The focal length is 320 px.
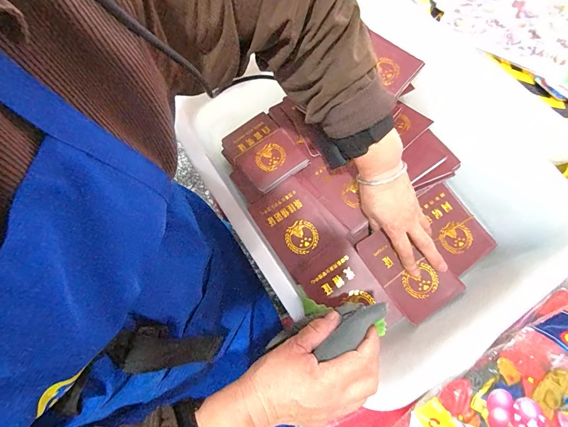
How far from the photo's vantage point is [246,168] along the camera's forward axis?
487 mm

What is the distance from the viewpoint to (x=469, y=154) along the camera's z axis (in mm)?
475

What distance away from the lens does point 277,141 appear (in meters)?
0.50

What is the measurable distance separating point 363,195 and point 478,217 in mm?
204

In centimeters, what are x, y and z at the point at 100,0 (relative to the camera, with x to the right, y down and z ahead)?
(-8.7, -10.1, 15.3)

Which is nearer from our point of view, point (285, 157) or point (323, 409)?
point (323, 409)

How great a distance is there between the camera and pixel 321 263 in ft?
1.43

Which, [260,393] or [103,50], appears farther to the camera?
[260,393]

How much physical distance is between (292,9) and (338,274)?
0.30 m

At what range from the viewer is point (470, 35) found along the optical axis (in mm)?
510

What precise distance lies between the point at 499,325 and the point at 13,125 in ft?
1.49

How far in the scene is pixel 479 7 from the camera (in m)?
0.52

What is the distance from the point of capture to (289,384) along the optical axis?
0.28 meters

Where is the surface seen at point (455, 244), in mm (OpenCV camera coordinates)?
(256, 46, 480)

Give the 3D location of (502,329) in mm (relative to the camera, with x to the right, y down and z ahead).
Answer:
(243, 129, 357)

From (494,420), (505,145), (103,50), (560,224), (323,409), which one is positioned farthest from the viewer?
(505,145)

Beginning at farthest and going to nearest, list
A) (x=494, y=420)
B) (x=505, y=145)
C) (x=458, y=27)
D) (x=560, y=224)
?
(x=458, y=27) > (x=505, y=145) > (x=560, y=224) > (x=494, y=420)

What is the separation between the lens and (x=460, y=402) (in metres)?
0.34

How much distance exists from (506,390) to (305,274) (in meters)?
0.25

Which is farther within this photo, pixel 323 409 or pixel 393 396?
pixel 393 396

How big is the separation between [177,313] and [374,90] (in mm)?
303

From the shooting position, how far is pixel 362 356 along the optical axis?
0.28 meters

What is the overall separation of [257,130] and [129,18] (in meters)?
0.35
